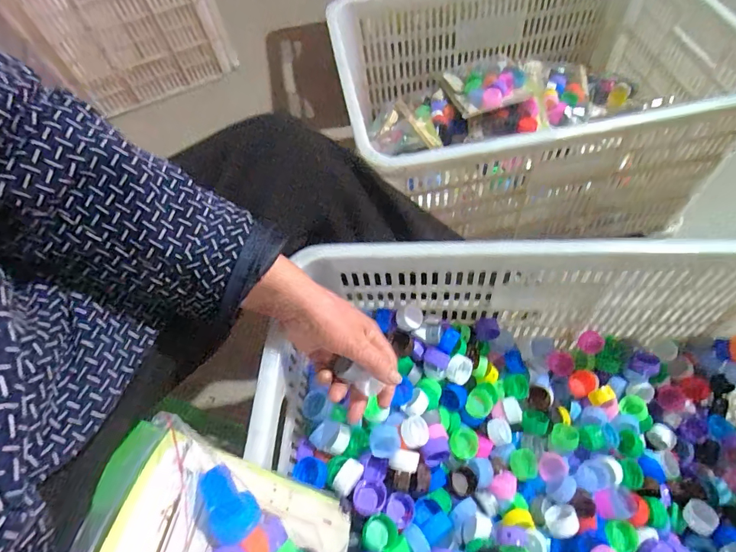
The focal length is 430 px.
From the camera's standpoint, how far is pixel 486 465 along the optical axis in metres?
0.489

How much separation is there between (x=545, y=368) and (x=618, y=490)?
167 millimetres

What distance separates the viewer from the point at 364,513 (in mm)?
431

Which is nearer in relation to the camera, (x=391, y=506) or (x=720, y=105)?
(x=391, y=506)

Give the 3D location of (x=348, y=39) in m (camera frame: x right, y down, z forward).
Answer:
(-0.033, -0.424, 0.772)

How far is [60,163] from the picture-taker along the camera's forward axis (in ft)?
0.991

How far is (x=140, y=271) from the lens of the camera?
0.340 m

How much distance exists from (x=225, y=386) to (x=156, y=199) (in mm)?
463

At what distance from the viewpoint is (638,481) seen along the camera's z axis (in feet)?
1.626

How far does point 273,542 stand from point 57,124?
0.324 m

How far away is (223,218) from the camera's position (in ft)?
1.177

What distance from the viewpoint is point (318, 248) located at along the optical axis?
0.468 m

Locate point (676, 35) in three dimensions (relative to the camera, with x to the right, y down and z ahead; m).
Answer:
(0.533, -0.416, 0.700)

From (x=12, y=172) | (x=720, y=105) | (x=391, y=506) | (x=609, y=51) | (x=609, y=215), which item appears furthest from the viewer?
(x=609, y=51)

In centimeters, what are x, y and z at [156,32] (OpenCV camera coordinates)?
(-47.3, -55.0, 100.7)

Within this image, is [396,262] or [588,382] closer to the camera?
[396,262]

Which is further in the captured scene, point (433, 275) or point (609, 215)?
point (609, 215)

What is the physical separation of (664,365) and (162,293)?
61.1 cm

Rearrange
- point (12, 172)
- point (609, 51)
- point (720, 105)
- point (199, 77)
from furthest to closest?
point (199, 77) → point (609, 51) → point (720, 105) → point (12, 172)

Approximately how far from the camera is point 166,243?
336 mm

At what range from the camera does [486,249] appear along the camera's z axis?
1.486 ft

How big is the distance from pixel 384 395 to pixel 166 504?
0.650ft

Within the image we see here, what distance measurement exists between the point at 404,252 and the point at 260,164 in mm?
184
